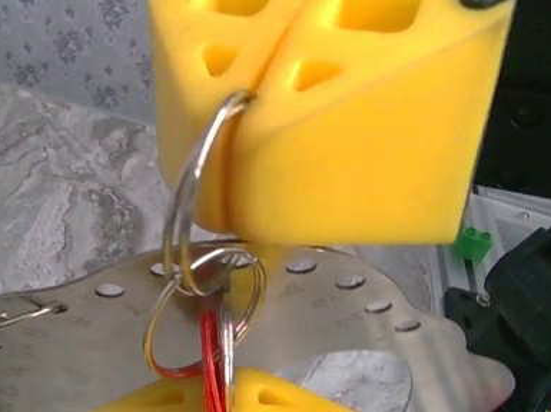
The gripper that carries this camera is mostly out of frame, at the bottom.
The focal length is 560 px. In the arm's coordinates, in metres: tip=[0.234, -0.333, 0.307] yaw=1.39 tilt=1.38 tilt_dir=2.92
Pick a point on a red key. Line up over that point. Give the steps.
Red key: pixel (212, 388)
Going straight down, the gripper lands at: (216, 406)
Error right in the image ≈ -0.004 m
Error up in the image ≈ -0.008 m (measured in the arm's xy plane; from this camera angle, the point appears above the landing spot)
Image right, in the arm's axes = (cos(yaw), sin(yaw)) = (cos(1.39), sin(1.39)) = (0.180, 0.984)
Image up, in the arm's axes = (-sin(yaw), cos(yaw)) = (-0.984, 0.180)
Move = error right · image right + error up · image up = -0.004 · (0.180, 0.984) + (-0.008) · (-0.984, 0.180) = (0.007, -0.005) m
New position = tip + move = (0.234, -0.333) + (0.007, -0.005) = (0.241, -0.338) m
Distance to move = √(0.007² + (-0.005)²) = 0.009 m
Lined up before moving (within 0.02 m)? 0.009 < 0.02, so yes
